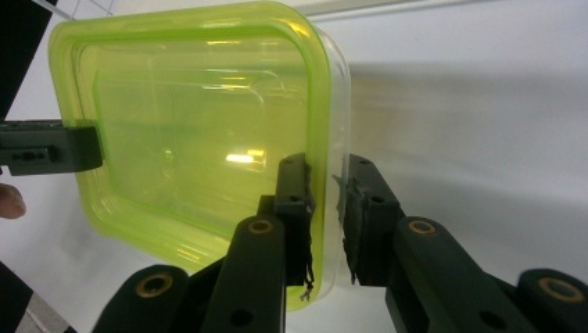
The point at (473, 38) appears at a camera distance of 0.145 m.
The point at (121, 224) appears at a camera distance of 0.174 m.
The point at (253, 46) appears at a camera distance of 0.126 m.
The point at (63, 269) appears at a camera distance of 0.262 m.
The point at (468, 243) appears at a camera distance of 0.125 m.
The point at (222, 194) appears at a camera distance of 0.163 m.
